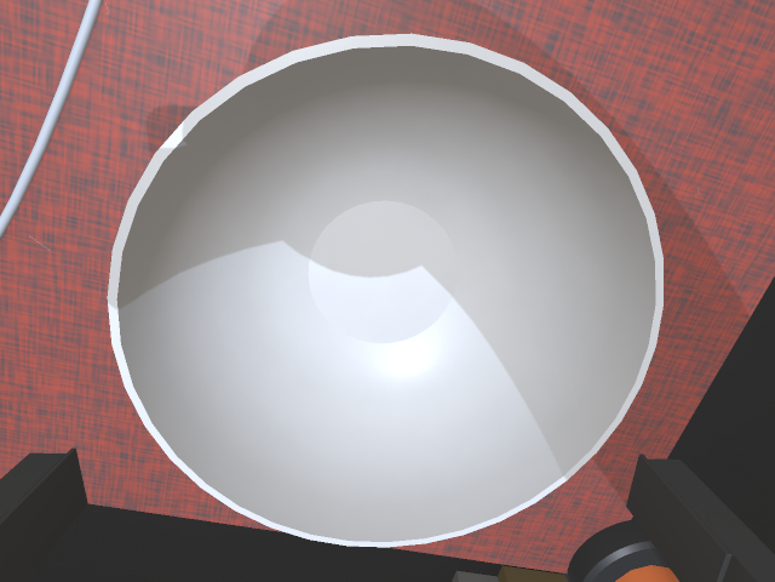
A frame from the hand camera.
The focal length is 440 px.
(1) What is the vertical displacement of the point at (380, 536) from the gripper axis in the gripper's frame?
Solution: Down 0.102 m.
(2) Please report the distance between the fingertips and the bowl at (385, 290).
Solution: ~0.156 m.
(3) From the end effector's own viewpoint, up or down to point at the point at (315, 165)?
Solution: Up.
(4) What's the hand-relative offset to the point at (678, 222)?
Solution: Right 0.165 m, up 0.020 m, forward 0.163 m.
(5) fingertips to the point at (380, 536), forward component along the approach axis only?
Solution: ~0.081 m.
(6) Would moving the gripper 0.1 m in its pointing direction leave it still before the point at (315, 165)? Return a boolean.
Solution: True
(7) In this wrist-cam shot, is the point at (315, 165) on the left or the right side of the fingers?
Solution: Left.
